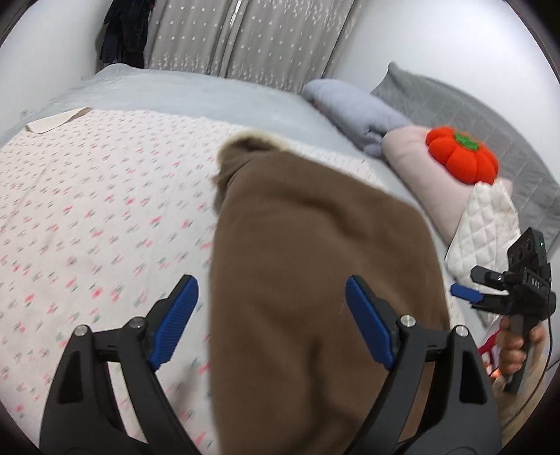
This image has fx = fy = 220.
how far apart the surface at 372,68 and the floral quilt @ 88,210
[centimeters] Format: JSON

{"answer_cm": 228.1}

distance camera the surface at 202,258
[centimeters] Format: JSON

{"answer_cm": 24.5}

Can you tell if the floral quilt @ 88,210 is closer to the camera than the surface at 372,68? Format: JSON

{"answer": true}

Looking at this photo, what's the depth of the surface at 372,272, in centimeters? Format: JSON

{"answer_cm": 19.4}

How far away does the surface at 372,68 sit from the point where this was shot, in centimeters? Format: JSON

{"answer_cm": 147.7}

